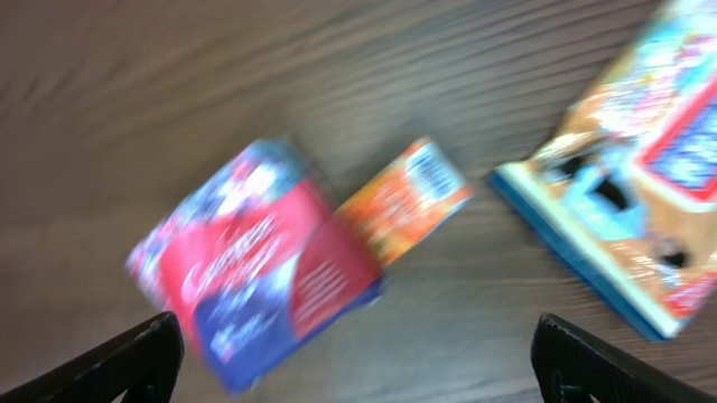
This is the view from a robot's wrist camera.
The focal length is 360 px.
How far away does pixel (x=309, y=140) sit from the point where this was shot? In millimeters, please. about 270 mm
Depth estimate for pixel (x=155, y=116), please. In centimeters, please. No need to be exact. about 29 cm
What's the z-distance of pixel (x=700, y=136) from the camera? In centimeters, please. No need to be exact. about 21 cm
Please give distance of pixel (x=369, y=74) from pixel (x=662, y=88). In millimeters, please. about 184 mm
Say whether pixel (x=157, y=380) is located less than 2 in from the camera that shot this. no
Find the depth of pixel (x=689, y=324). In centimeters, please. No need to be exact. about 25 cm
